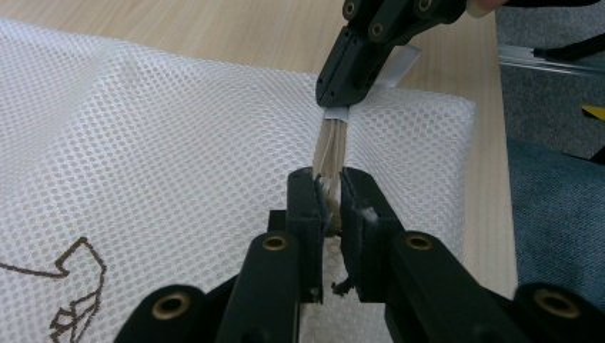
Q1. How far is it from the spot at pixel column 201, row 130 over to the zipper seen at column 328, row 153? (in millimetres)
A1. 72 mm

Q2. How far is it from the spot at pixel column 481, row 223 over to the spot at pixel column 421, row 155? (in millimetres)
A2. 43 mm

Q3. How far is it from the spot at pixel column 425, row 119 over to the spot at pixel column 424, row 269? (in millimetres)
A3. 112 mm

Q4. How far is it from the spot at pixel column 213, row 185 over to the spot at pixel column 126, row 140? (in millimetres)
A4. 57 mm

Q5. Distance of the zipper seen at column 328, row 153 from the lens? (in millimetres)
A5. 157 mm

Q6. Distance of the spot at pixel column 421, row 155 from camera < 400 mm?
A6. yes

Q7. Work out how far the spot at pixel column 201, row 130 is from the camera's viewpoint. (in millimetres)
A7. 171 mm

